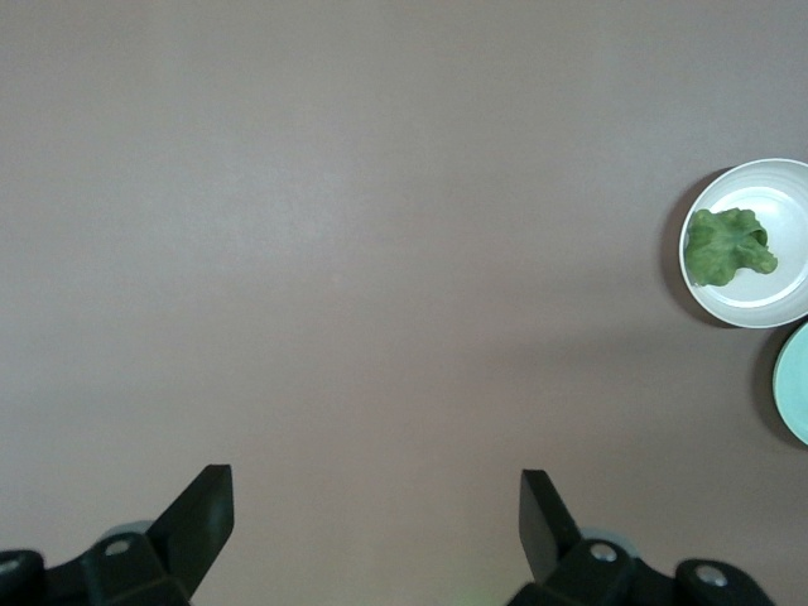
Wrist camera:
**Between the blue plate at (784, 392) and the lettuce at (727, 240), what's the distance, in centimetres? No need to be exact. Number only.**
21

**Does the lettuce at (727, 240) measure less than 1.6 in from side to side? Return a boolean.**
false

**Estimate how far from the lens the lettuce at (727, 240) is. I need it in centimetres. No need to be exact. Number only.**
57

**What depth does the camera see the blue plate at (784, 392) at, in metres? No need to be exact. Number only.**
0.60

